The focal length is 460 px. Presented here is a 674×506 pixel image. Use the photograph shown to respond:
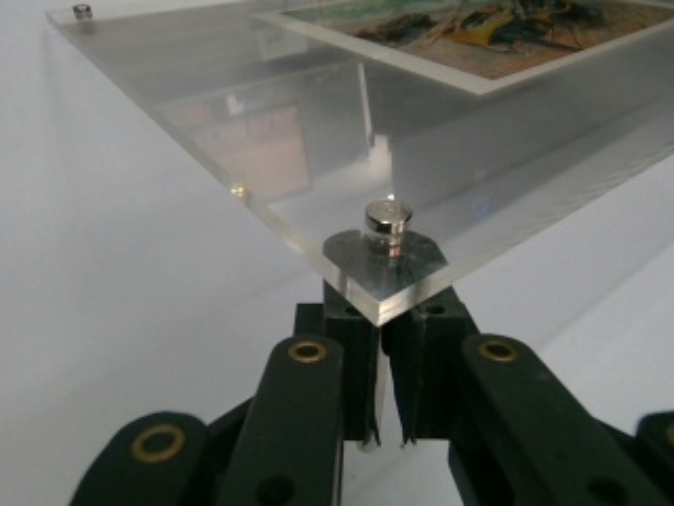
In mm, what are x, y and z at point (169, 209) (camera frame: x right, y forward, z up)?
(-60, 163, 16)

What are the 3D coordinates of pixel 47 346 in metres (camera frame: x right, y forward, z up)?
(-0.082, 0.126, -0.026)

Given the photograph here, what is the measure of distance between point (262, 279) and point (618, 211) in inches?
6.36

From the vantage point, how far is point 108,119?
0.185 m

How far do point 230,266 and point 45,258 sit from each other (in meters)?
0.058

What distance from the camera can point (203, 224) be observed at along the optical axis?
16.2 centimetres

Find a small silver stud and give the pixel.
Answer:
[388,218]

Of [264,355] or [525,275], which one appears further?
[525,275]

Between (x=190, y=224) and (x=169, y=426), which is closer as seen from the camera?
(x=169, y=426)

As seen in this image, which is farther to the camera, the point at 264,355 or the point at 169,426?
the point at 264,355

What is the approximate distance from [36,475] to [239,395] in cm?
5.1

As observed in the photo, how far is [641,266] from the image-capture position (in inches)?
7.34

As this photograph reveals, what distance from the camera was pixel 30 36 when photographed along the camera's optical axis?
0.207 metres

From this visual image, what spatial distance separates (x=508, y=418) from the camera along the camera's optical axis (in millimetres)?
58

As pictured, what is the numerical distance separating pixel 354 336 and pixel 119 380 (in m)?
0.080

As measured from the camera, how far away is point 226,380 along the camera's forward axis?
0.130m

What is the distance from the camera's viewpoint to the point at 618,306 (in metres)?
0.172

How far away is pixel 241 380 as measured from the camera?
0.131m
